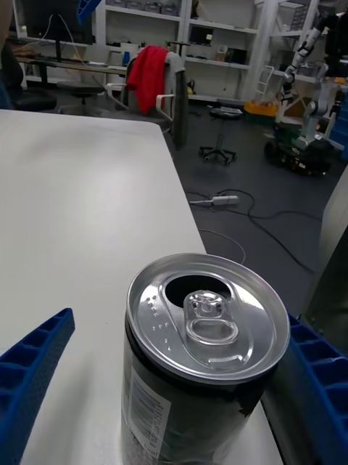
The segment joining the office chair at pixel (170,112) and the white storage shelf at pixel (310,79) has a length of 2465 mm.
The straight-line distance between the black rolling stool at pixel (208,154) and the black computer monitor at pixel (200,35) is 3313 mm.
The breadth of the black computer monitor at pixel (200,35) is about 376 mm.
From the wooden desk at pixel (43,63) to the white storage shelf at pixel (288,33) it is 4136 mm.
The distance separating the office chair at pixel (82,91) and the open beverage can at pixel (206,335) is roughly 4118 mm.
